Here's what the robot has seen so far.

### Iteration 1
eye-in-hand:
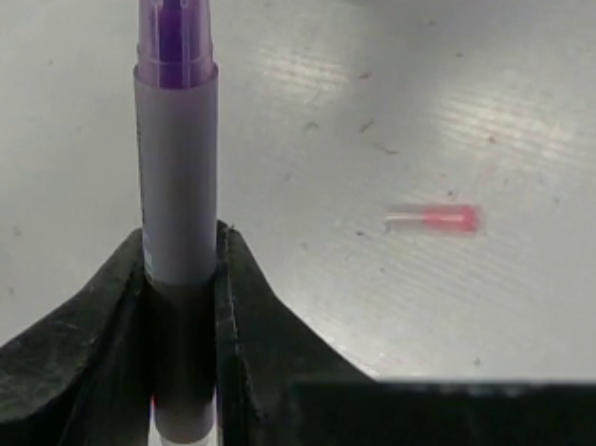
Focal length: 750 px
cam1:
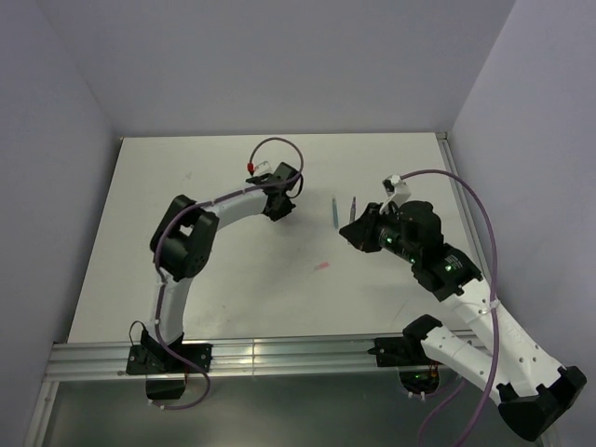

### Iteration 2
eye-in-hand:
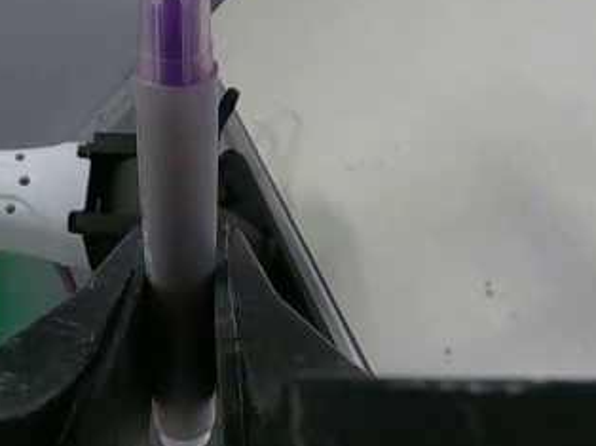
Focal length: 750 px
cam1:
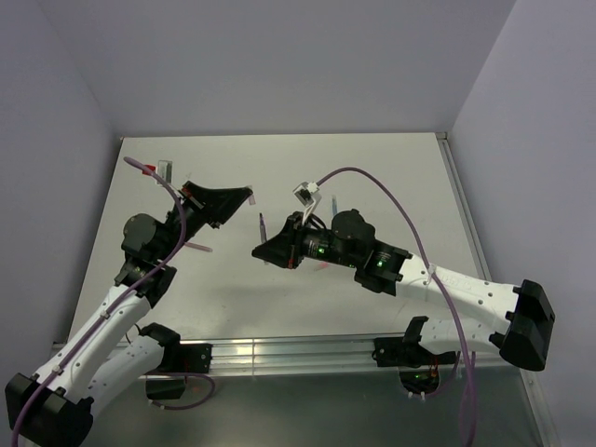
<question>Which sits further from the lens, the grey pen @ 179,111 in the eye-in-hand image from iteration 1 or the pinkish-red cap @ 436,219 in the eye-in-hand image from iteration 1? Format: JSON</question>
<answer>{"estimate": "pinkish-red cap"}</answer>
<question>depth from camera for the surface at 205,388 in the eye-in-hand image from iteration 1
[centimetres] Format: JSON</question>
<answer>{"estimate_cm": 12.7}</answer>
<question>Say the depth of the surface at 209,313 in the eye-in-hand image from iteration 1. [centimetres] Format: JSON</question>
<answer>{"estimate_cm": 12.1}</answer>
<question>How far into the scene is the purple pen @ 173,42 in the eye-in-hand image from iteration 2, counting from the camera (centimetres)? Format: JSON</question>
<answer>{"estimate_cm": 8.9}</answer>
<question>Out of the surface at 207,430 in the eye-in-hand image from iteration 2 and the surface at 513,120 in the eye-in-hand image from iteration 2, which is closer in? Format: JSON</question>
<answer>{"estimate": "surface at 207,430 in the eye-in-hand image from iteration 2"}</answer>
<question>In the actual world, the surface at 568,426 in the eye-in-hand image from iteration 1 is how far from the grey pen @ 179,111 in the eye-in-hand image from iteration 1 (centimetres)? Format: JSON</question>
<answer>{"estimate_cm": 6.9}</answer>
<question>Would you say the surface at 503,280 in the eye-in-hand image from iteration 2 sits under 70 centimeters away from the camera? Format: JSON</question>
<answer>{"estimate": true}</answer>
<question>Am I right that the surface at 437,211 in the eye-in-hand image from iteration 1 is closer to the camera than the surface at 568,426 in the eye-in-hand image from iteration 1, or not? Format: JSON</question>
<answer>{"estimate": false}</answer>
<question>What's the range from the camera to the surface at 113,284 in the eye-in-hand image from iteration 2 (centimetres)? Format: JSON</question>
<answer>{"estimate_cm": 10.9}</answer>
